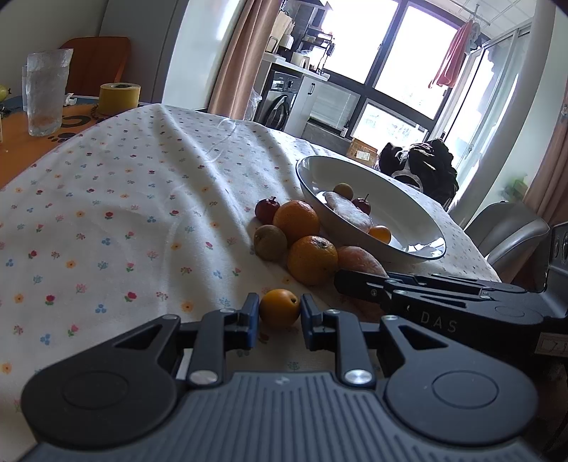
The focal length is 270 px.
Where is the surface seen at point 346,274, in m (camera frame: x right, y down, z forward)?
(0.044, 0.025, 0.174)

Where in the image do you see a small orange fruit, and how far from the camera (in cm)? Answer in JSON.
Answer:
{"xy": [280, 302], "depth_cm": 14.5}

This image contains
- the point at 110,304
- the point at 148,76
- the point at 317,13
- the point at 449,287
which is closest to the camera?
the point at 110,304

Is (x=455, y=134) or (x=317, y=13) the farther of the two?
(x=317, y=13)

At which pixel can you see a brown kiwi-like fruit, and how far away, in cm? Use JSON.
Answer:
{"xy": [269, 242], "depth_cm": 20.0}

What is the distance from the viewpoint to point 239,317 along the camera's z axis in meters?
0.109

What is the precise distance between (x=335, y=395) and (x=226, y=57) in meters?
1.264

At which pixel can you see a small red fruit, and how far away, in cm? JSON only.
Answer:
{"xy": [266, 209], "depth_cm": 24.2}

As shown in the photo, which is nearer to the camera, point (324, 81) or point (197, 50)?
point (197, 50)

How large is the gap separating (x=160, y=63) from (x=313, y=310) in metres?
0.994

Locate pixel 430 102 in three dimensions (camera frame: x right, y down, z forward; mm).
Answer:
(1532, -1385, 2127)

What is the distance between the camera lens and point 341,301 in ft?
0.627

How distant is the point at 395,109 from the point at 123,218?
284.1 cm

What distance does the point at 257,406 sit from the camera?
0.162 ft

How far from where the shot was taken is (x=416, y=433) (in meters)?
0.037

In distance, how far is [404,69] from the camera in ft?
6.800

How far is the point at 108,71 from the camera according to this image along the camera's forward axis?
0.661 metres

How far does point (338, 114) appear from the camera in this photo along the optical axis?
2629 mm

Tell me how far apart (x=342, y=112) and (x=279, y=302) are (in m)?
2.907

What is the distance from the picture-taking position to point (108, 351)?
0.061 meters
